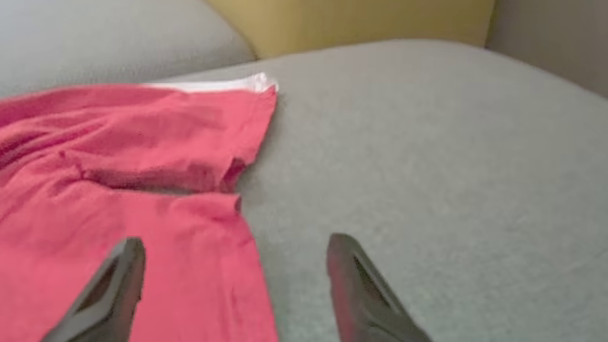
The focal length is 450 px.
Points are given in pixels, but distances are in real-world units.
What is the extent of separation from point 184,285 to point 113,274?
0.093m

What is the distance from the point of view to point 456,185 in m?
0.254

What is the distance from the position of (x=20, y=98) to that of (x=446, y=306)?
284 mm

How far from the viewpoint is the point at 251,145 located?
0.882 ft

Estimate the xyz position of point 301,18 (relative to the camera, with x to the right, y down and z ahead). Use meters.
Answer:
(-0.005, -0.186, 0.580)

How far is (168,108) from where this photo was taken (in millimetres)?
292

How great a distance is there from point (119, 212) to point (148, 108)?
0.106 metres

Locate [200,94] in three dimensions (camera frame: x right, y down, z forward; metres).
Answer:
(-0.075, -0.055, 0.323)

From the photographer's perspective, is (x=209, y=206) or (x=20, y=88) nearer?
(x=209, y=206)

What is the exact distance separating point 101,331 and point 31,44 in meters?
0.624

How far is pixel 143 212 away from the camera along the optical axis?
20.4cm

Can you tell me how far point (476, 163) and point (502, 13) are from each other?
48.8 cm

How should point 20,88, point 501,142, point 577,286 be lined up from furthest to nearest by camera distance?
1. point 20,88
2. point 501,142
3. point 577,286

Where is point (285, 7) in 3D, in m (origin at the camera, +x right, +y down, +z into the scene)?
(-0.025, -0.201, 0.582)

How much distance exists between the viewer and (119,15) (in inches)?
25.80

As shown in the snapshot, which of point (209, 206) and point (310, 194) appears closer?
point (209, 206)

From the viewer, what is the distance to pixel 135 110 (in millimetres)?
287

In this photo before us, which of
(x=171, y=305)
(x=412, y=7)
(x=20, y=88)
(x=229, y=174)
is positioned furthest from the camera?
(x=412, y=7)

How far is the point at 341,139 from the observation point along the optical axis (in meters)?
0.292

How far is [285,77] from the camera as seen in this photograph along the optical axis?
0.387 meters

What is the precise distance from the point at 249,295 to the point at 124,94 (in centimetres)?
20.3

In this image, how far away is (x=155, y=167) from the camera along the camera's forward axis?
234 millimetres
